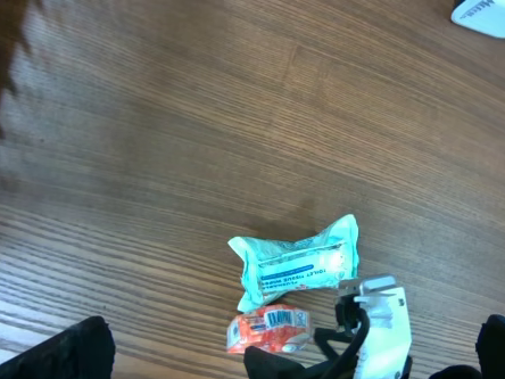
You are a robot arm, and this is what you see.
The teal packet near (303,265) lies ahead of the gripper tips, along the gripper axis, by 8.1 inches.
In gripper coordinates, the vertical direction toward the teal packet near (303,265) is down.
